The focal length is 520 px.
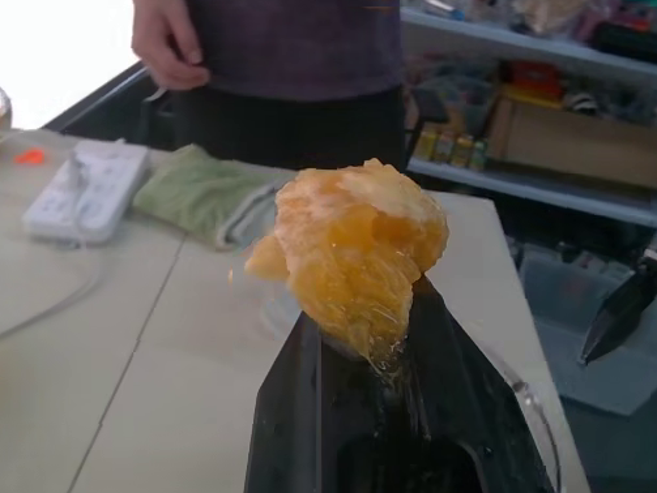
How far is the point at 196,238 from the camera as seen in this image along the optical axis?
1.843ft

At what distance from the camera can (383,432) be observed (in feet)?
0.212

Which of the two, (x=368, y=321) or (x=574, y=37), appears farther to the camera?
(x=574, y=37)

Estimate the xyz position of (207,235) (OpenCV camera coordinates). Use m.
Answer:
(-0.131, -0.012, 0.553)

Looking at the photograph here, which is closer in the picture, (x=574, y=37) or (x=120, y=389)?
(x=120, y=389)

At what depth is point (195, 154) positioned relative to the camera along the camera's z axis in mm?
641

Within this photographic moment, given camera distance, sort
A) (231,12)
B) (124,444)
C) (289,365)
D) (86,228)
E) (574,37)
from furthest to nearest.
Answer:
(574,37)
(231,12)
(86,228)
(124,444)
(289,365)

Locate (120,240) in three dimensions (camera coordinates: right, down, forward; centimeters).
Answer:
(-21.9, -0.6, 53.8)

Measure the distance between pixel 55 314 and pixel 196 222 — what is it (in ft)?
0.554

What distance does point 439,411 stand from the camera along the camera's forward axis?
0.063 metres

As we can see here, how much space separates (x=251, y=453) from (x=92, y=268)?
19.32 inches

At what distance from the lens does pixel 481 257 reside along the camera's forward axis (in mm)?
611

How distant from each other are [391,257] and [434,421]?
0.078 feet

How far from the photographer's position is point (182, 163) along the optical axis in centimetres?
61.7

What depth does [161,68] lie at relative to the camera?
0.569 meters

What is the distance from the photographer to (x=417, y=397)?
6.4 cm

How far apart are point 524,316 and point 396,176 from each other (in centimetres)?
49.8

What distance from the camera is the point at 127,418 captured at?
38.7 centimetres

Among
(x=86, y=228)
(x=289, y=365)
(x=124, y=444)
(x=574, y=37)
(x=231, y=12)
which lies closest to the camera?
(x=289, y=365)

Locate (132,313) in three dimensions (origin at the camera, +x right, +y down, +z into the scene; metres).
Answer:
(-0.178, 0.061, 0.466)

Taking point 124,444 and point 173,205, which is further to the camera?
point 173,205

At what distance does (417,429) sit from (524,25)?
146.1 cm
